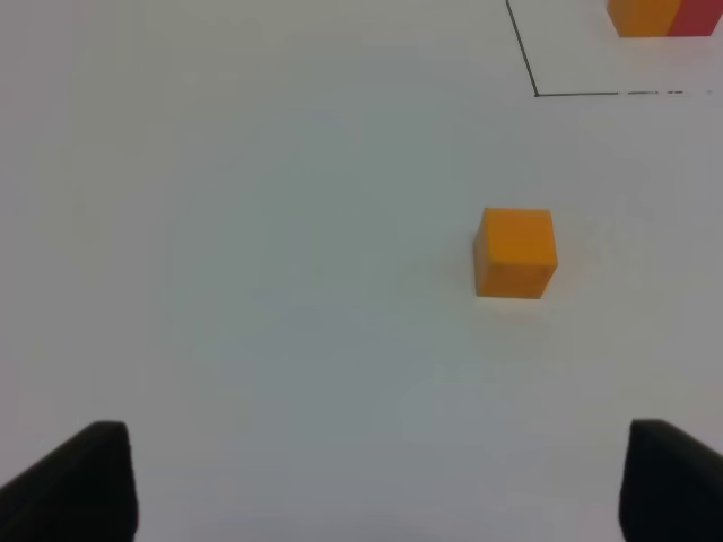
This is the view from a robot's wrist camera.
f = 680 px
(1) Estimate the distance between the camera and the point at (590, 480).
Solution: Looks like 33.6 centimeters.
(2) Estimate the distance between the camera and the point at (275, 347).
Solution: Looks like 36.9 centimeters.
(3) Estimate the distance between the camera and the point at (182, 96).
Solution: Looks like 48.6 centimeters.
(4) Estimate the distance between the camera and the point at (305, 364).
Solution: Looks like 36.4 centimeters.
(5) Estimate the distance between the camera and the point at (642, 393).
Solution: Looks like 36.4 centimeters.
(6) Estimate the distance between the camera and the point at (418, 106).
Solution: Looks like 49.2 centimeters.
